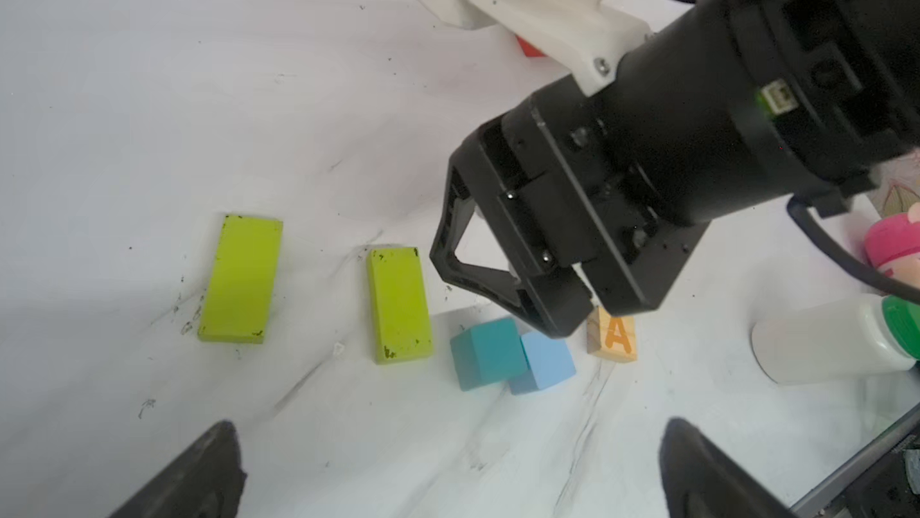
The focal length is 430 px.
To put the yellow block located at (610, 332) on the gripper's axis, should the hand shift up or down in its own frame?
Down.
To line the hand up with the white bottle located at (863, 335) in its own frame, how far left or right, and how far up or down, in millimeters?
Right 280 millimeters and down 119 millimeters.
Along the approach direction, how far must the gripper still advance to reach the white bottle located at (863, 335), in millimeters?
158 millimeters.
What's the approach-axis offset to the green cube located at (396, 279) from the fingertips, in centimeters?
14.6 centimeters.
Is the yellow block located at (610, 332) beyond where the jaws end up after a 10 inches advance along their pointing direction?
No.
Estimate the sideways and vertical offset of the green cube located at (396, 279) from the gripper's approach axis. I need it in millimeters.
Left 30 millimeters and down 65 millimeters.
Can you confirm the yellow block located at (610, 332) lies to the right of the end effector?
Yes.
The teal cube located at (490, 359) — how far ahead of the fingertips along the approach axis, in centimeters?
11.4 centimeters.
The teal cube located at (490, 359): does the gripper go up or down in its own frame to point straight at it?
Down.
